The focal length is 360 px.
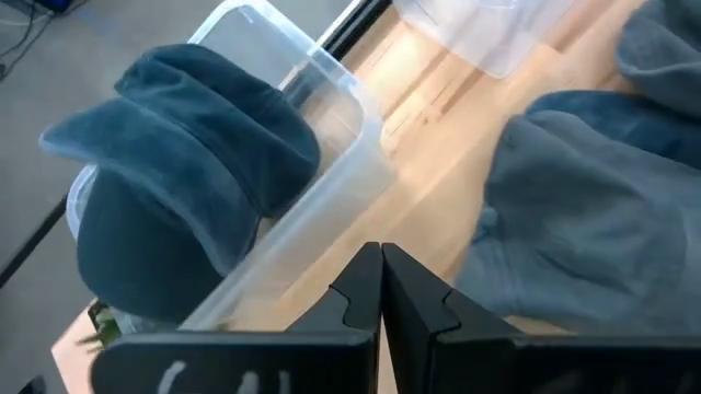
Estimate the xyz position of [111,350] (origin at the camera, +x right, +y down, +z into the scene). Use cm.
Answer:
(-2.4, 1.5, 3.4)

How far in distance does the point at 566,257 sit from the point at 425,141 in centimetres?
17.1

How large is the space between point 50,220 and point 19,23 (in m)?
1.383

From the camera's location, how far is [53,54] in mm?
2063

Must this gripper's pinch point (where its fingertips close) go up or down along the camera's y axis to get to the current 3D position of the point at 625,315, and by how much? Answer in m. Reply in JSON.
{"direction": "down", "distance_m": 0.054}

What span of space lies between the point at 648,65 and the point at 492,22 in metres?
0.145

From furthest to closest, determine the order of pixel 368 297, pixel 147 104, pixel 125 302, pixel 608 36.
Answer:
pixel 608 36 → pixel 125 302 → pixel 147 104 → pixel 368 297

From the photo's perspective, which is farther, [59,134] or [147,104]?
[147,104]

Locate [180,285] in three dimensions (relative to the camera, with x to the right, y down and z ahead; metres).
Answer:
(-0.144, 0.071, 0.293)

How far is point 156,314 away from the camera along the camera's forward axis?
0.284 metres

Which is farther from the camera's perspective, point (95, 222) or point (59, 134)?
point (95, 222)

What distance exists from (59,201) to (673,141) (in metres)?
2.363

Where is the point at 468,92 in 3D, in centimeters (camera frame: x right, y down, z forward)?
(11.7, -11.0, 36.0)

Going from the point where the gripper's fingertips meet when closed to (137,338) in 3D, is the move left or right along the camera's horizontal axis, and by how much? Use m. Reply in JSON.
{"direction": "left", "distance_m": 0.031}

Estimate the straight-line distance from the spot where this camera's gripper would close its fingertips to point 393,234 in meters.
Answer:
0.252

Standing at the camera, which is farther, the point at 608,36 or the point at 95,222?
the point at 608,36

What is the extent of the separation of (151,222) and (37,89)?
2522 millimetres

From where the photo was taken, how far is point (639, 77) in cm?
26.5

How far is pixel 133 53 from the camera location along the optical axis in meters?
1.842

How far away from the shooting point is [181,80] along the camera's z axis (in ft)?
0.833

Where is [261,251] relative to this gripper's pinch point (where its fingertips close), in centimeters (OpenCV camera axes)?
(-7.2, 1.5, 12.8)

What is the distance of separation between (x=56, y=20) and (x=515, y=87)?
2792mm

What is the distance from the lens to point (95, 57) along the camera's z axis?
1.935 meters

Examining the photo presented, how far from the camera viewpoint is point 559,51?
33.6cm

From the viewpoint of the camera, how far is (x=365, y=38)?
1.342ft

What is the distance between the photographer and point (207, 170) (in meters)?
0.226

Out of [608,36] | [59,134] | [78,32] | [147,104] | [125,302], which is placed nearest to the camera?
[59,134]
